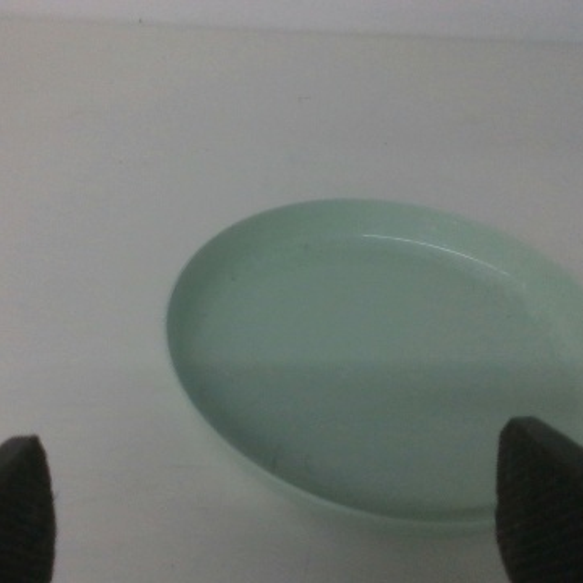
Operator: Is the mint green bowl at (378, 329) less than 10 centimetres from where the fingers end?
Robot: no
